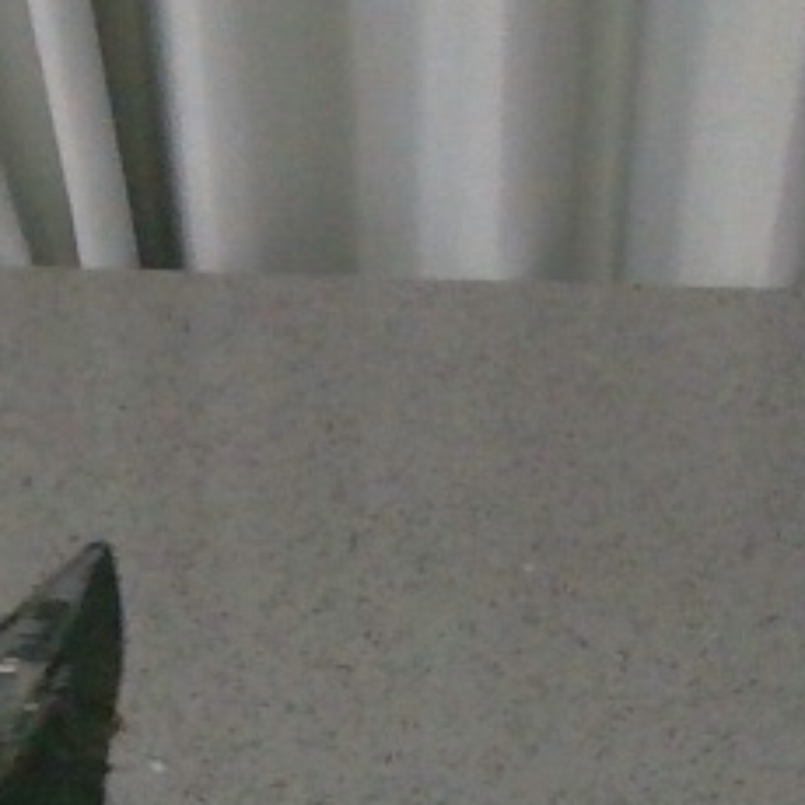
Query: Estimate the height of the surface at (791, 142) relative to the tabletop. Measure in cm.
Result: 7.9 centimeters.
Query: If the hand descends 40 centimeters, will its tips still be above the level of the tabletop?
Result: Nope.
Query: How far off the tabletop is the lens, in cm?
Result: 35.4 centimeters.
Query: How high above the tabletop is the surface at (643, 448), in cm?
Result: 0.0 centimeters.
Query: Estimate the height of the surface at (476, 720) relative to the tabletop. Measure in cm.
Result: 0.0 centimeters.
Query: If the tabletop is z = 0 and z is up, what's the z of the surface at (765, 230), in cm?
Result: 3.1 centimeters.
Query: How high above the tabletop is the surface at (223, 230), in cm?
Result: 2.3 centimeters.
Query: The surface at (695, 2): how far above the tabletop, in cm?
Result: 13.6 centimeters.
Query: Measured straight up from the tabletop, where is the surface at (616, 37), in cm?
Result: 11.4 centimeters.
